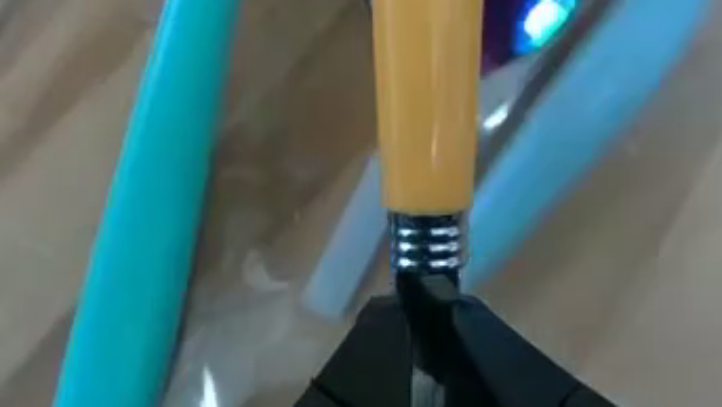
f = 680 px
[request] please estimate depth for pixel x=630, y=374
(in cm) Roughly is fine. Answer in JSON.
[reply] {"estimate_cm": 15}
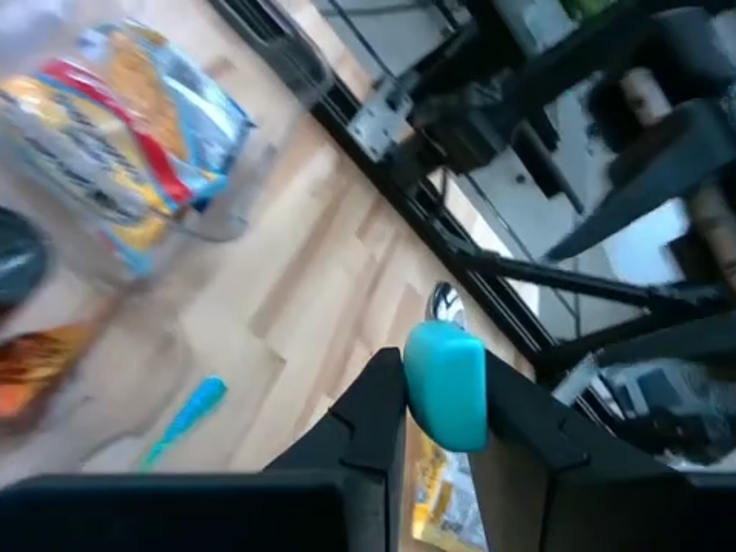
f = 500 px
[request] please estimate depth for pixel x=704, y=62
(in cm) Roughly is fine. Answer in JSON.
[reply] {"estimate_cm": 18}
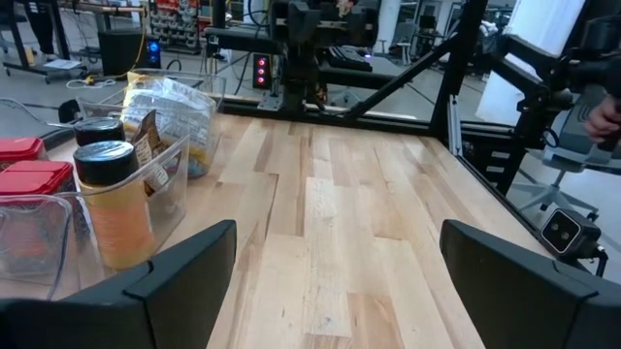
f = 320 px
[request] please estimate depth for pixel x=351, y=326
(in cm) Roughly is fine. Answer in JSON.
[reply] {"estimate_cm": 27}
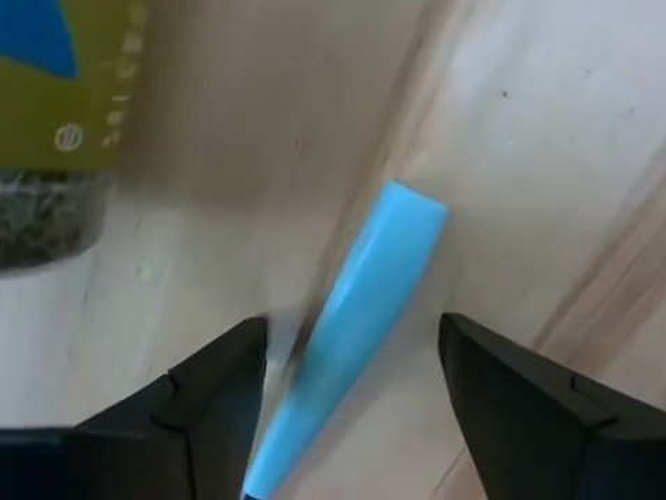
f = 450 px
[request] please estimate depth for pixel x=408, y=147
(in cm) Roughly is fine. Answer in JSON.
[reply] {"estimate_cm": 8}
